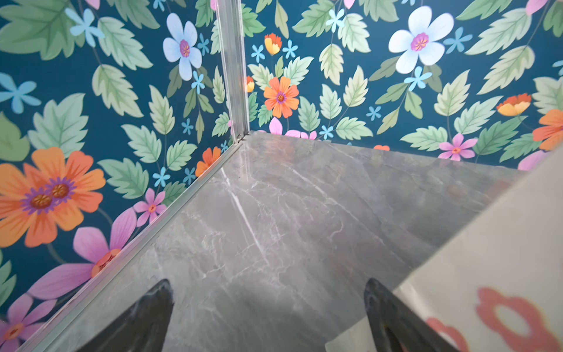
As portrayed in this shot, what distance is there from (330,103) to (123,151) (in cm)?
39.1

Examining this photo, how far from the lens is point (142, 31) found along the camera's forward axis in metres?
0.269

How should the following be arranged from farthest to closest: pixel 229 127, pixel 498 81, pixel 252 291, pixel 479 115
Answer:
1. pixel 229 127
2. pixel 479 115
3. pixel 498 81
4. pixel 252 291

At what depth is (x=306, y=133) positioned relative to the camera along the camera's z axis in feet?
1.595

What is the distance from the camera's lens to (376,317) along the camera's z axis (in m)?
0.093

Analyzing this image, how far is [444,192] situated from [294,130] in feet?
1.024

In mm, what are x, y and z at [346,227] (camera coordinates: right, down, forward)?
(100, 61, 256)

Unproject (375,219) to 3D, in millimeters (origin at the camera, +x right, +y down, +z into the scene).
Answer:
(142, 53, 265)

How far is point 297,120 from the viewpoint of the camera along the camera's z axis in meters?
0.478

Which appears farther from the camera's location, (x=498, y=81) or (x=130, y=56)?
(x=498, y=81)

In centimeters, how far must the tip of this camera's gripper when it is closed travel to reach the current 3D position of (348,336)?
12.5

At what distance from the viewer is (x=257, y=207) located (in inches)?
11.26

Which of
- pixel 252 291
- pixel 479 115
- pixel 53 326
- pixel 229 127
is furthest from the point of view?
pixel 229 127

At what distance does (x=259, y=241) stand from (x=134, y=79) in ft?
0.876

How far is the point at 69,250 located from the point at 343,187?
37.2cm

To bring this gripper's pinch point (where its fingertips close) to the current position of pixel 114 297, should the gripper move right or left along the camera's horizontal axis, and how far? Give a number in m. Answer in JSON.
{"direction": "left", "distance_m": 0.153}

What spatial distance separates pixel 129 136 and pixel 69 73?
87 mm

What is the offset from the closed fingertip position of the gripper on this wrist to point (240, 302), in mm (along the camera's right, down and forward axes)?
(-27, 61, 94)

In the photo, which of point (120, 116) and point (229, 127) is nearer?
point (120, 116)

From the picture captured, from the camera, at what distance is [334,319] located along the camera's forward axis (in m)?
0.177

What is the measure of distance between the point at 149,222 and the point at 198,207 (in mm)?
111

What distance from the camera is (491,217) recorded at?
0.266 m

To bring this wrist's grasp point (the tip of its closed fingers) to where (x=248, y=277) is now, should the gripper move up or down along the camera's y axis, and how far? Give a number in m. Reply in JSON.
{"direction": "down", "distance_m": 0.047}

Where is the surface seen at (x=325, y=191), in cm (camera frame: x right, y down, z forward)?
(8.7, 2.1, 31.1)

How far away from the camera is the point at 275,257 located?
22.5cm

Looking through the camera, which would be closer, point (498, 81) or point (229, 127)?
point (498, 81)

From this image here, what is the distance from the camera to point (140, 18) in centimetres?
26.3
